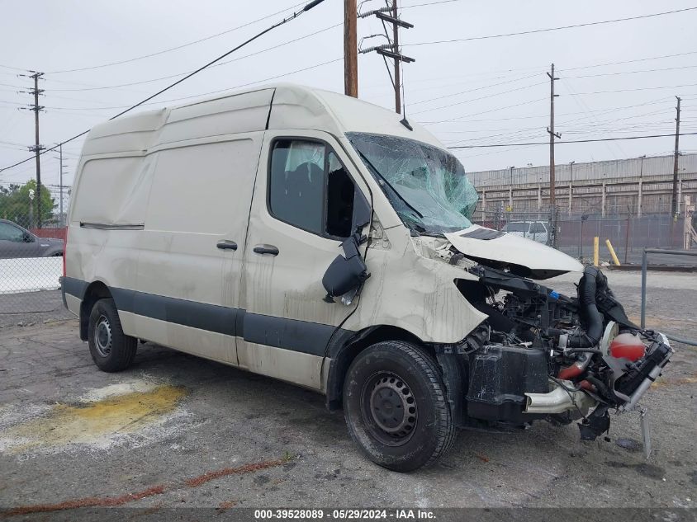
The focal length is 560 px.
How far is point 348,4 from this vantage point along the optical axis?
37.6ft

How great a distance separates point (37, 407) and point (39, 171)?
131 ft

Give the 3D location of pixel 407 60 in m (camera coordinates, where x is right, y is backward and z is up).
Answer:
(2.37, -22.29, 8.05)

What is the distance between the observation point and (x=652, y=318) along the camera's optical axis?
916cm

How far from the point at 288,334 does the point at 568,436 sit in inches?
92.8

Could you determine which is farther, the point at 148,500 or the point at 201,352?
the point at 201,352

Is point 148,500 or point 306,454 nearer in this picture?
point 148,500

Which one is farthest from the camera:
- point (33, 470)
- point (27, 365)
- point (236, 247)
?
point (27, 365)

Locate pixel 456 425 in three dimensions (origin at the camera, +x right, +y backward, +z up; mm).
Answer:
(680, -3505, -1037)

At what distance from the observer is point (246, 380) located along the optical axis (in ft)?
19.0

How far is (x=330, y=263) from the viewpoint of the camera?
3.91 metres

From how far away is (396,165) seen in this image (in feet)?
14.0

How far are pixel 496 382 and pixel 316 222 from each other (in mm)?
1686

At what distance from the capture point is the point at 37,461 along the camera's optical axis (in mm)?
3912

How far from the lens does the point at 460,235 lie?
385cm

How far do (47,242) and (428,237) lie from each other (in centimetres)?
1435

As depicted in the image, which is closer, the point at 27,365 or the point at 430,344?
the point at 430,344

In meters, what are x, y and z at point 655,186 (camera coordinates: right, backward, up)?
(25.92, -46.92, 6.28)

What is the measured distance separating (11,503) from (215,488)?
3.88ft

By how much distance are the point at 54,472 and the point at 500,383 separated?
299 centimetres

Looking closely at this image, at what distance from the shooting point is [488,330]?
3.54 meters

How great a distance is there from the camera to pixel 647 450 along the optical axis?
3825mm

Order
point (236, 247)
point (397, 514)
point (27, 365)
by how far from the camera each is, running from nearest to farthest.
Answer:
point (397, 514)
point (236, 247)
point (27, 365)
